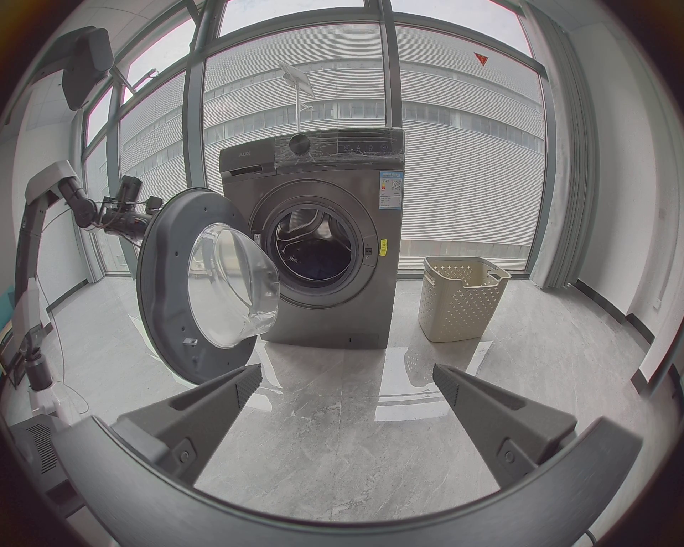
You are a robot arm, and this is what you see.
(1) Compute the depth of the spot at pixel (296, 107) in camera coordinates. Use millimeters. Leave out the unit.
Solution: 972
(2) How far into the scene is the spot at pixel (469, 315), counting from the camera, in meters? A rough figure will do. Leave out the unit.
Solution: 0.71
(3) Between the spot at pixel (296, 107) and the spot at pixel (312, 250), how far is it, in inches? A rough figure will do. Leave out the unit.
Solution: 43
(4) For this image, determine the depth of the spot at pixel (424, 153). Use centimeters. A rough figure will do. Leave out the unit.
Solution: 104
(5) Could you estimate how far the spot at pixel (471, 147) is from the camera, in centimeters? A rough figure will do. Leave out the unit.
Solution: 98
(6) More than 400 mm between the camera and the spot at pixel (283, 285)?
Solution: yes
